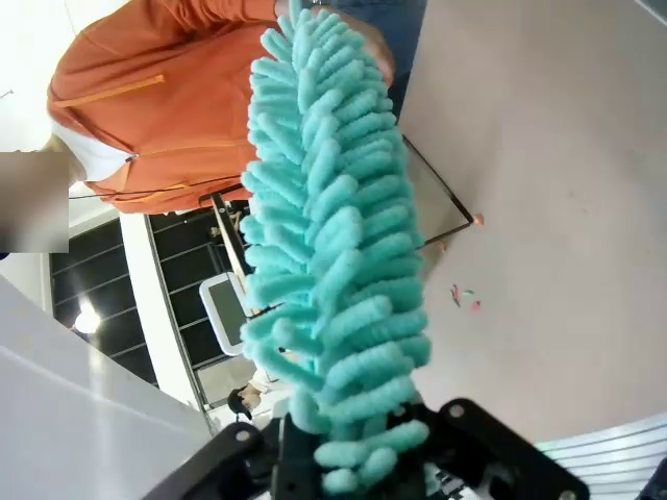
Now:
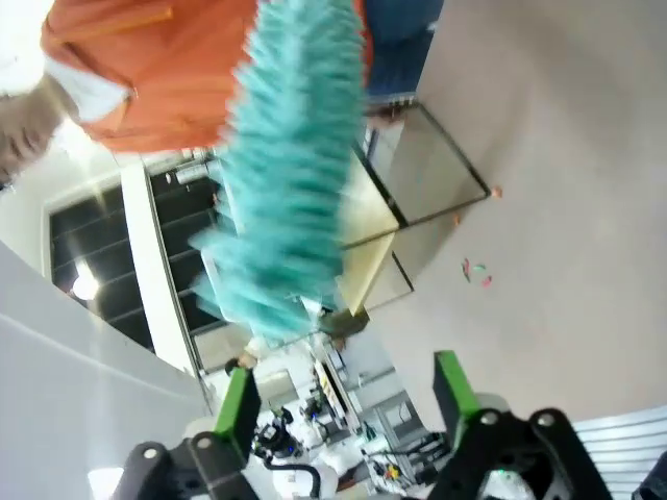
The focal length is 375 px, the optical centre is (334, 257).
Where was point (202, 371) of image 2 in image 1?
[207, 405]
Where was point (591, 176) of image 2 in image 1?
[566, 199]
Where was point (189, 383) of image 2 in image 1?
[193, 417]
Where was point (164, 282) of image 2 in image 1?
[165, 317]
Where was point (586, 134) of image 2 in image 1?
[558, 159]
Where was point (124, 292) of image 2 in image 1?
[126, 326]
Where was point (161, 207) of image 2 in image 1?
[160, 243]
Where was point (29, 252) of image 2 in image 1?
[30, 288]
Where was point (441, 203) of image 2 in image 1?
[428, 232]
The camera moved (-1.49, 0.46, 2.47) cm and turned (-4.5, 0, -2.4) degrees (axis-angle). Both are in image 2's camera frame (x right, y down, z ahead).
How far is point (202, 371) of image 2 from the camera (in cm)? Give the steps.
Match in image 1: (207, 405)
Lens distortion: too large to triangulate
Depth ~ 606.2 cm
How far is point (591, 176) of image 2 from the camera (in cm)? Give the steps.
Match in image 1: (566, 199)
Lens distortion: too large to triangulate
Depth ~ 33.6 cm
